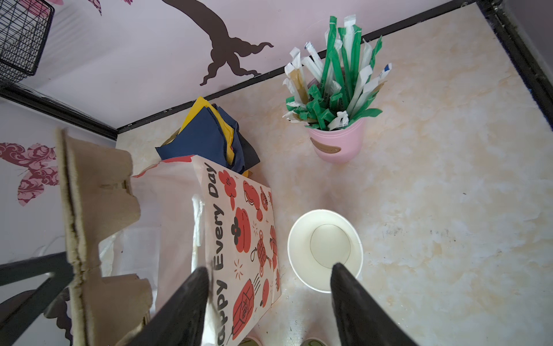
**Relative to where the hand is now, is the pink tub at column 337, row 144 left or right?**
right

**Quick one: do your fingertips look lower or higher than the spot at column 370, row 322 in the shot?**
higher

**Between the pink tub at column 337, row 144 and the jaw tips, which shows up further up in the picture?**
the pink tub at column 337, row 144

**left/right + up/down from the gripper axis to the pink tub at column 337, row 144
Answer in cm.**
11.9 to the right, 3.2 down

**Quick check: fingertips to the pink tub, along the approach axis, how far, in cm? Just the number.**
24.3

